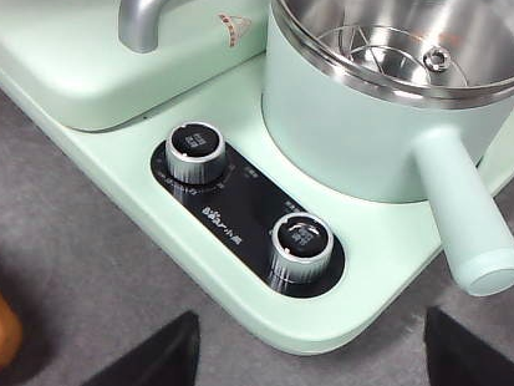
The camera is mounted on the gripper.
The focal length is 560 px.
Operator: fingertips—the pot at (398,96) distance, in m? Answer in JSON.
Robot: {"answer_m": 0.174}
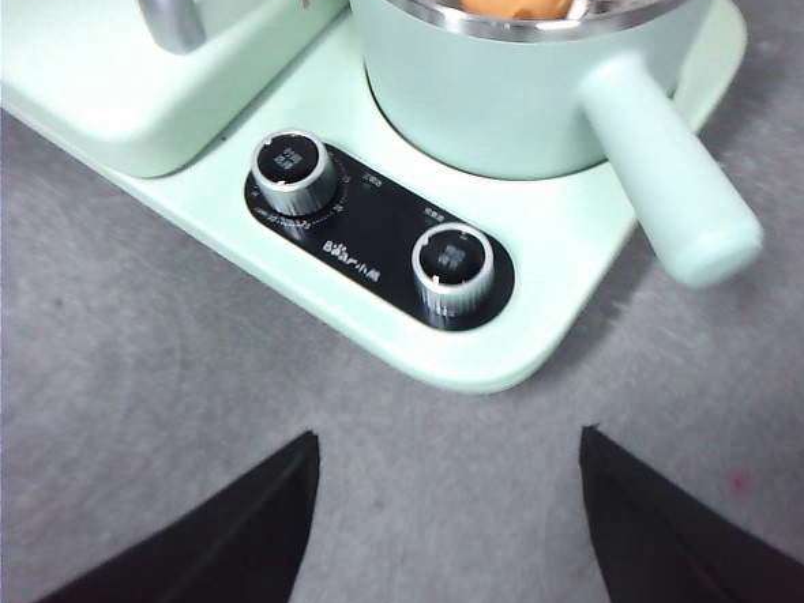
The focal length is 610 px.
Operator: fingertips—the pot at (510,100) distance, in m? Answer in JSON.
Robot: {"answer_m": 0.154}
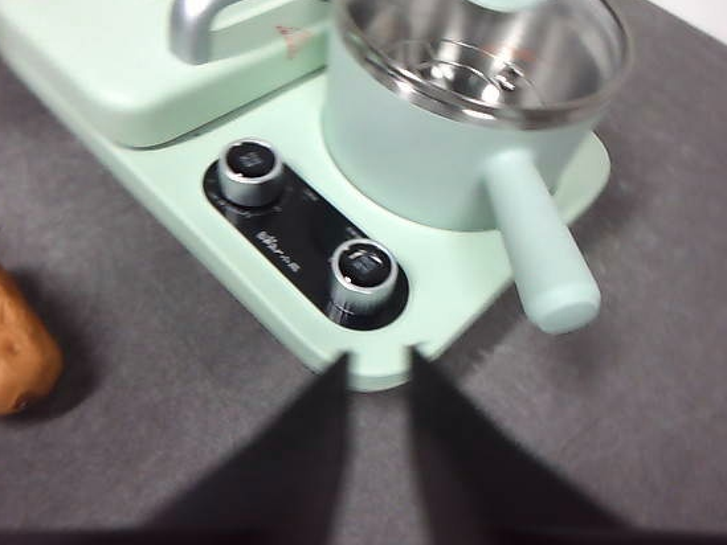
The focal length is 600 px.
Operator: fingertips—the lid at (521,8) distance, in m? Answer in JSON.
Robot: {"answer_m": 0.225}
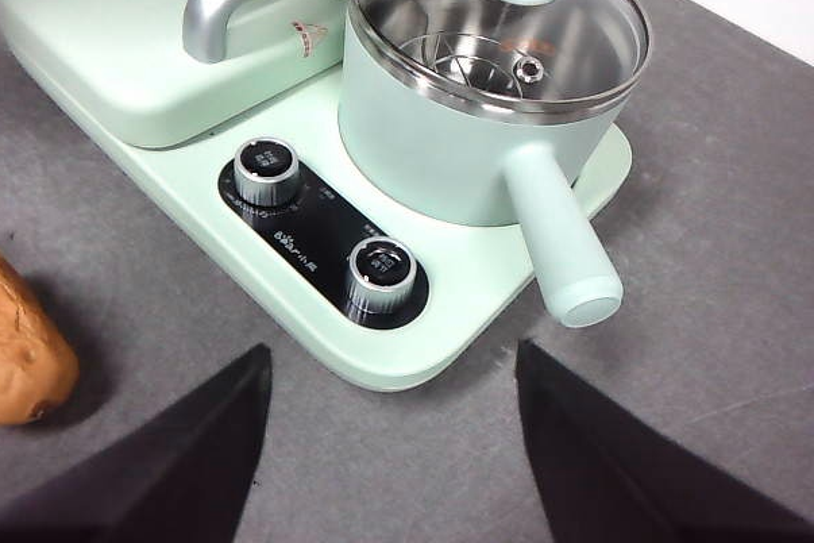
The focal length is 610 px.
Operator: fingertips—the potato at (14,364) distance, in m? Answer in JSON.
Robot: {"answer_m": 0.222}
